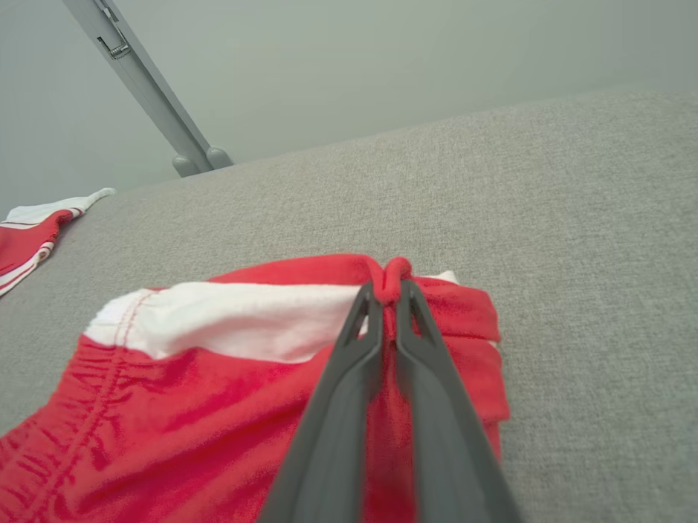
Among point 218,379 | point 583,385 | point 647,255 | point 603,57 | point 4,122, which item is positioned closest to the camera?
point 218,379

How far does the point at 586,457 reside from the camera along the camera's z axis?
0.11 metres

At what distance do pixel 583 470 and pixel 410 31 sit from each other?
1.744 ft

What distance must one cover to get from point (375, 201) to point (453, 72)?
391mm

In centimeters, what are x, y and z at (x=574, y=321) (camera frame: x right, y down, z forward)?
(9.1, 2.4, 14.2)

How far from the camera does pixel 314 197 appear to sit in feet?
0.84

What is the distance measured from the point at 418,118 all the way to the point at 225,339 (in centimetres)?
55.0

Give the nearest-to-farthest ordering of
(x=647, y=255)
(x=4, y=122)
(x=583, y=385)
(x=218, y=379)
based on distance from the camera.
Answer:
(x=218, y=379)
(x=583, y=385)
(x=647, y=255)
(x=4, y=122)

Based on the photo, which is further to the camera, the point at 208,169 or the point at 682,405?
the point at 208,169

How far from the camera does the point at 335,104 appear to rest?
582 mm

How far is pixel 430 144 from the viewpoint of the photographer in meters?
0.26

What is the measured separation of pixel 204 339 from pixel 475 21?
1.741ft

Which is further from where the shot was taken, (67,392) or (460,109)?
(460,109)

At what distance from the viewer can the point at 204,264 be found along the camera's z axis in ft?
0.79

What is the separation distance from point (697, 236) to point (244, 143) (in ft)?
2.11

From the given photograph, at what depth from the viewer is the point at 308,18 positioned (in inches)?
19.42

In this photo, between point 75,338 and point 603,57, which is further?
point 603,57

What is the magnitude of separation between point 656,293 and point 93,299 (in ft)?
1.03

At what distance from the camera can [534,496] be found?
0.11m

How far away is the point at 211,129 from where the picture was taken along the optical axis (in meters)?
0.65

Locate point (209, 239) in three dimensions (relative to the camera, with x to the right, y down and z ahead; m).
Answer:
(-0.094, -0.015, 0.258)

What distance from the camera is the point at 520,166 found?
8.44 inches

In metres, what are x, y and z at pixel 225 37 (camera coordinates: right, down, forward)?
(-0.174, -0.319, 0.529)
